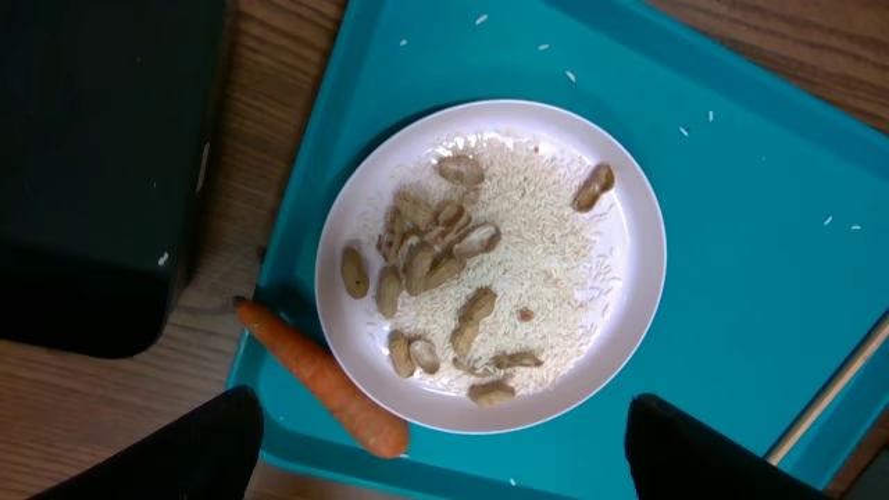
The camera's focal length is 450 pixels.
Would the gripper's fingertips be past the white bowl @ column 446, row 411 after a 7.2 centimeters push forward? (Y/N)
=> N
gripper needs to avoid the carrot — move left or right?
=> right
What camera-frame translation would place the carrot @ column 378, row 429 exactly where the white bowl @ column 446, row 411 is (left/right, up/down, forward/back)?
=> right: 3.7 centimeters, then up: 0.4 centimeters, then forward: 1.8 centimeters
